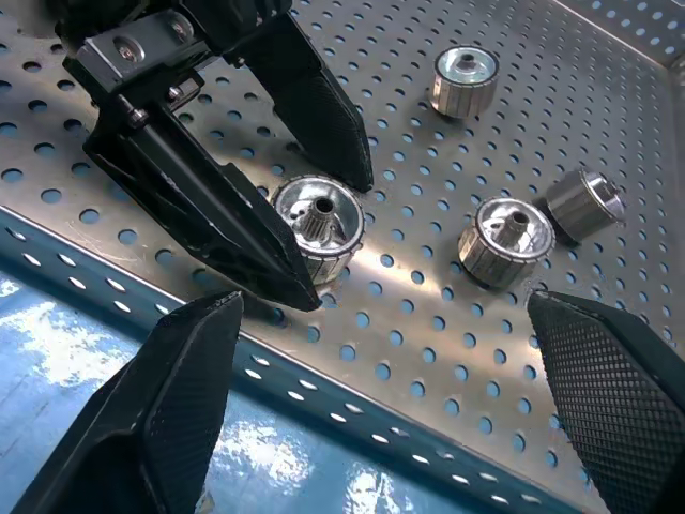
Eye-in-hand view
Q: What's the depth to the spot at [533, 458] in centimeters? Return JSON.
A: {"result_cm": 16.5}
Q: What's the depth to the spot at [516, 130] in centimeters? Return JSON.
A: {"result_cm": 27.4}
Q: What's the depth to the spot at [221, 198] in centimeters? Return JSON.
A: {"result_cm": 11.8}
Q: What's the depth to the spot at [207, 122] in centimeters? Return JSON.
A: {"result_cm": 19.4}
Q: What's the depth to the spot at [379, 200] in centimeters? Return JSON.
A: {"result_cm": 20.9}
